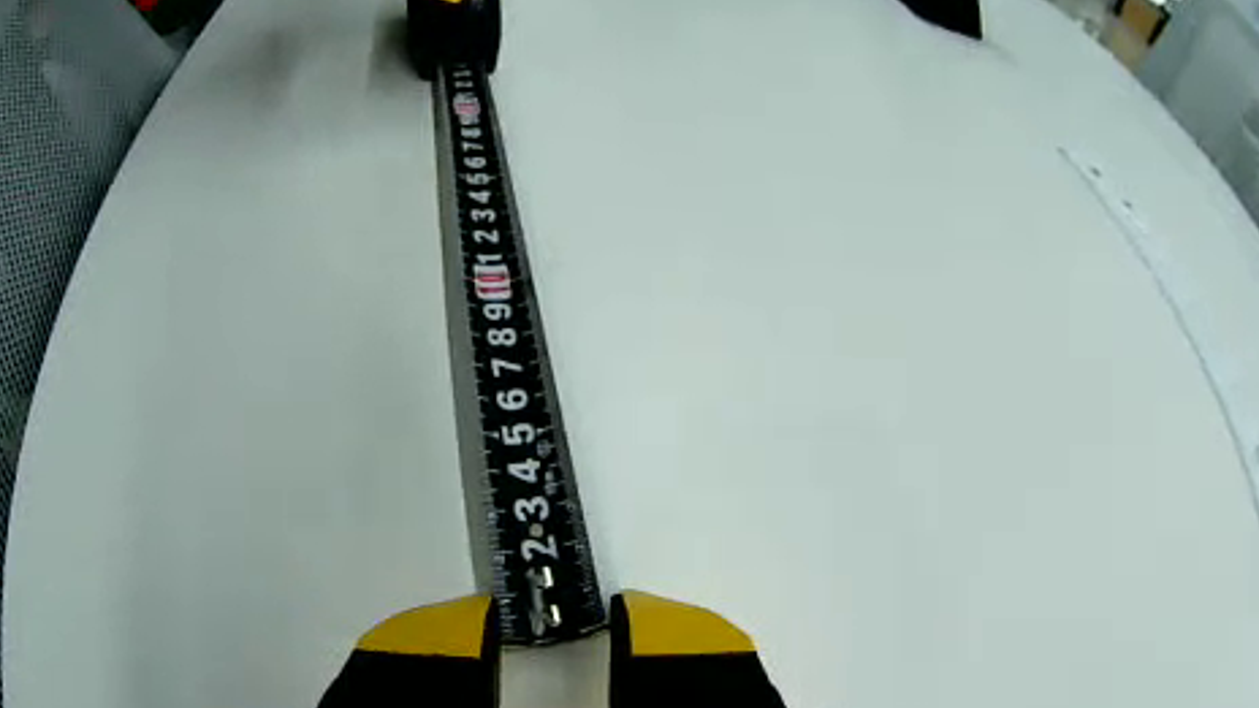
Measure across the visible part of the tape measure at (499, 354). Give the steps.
Physical size ≈ 2.5 cm
Edges: (455, 364), (543, 346)
Size in pixels = √((543 − 455)² + (364 − 346)²) = 90 px
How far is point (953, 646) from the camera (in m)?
0.11
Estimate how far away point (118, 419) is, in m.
0.15
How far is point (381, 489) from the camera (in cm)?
14.2
